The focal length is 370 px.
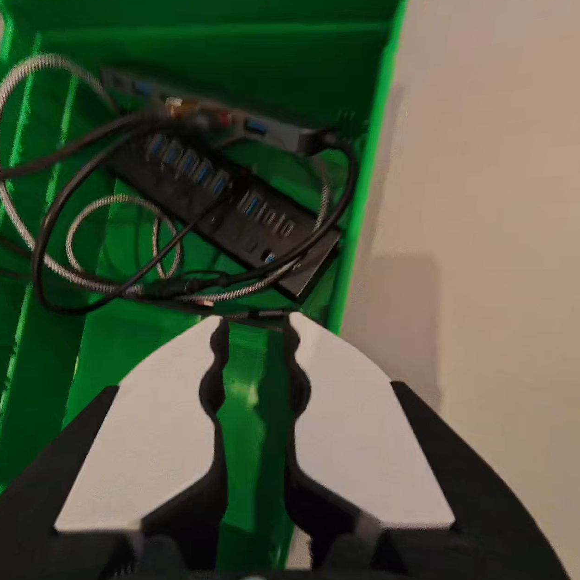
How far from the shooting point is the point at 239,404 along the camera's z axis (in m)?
0.24

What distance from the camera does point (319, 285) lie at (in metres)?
0.23

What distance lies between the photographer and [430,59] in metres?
0.26

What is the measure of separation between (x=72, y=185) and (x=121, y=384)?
0.468 feet

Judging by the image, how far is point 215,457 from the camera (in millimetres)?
70

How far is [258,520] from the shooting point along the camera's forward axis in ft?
0.72

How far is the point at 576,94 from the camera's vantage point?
0.773 ft

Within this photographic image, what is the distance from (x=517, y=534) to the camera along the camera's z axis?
0.197ft

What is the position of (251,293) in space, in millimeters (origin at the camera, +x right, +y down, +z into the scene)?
(-25, 3, 236)

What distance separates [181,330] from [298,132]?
150 mm

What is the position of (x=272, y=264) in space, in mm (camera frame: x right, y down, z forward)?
(-10, -12, 188)

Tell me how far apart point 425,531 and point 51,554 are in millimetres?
61

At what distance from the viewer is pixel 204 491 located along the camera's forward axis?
65 millimetres

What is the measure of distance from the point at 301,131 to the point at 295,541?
0.23 m

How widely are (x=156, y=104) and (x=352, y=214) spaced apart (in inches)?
4.93

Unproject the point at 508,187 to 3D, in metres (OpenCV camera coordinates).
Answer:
(0.123, -0.056, 0.233)

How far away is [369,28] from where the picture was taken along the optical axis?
183 millimetres
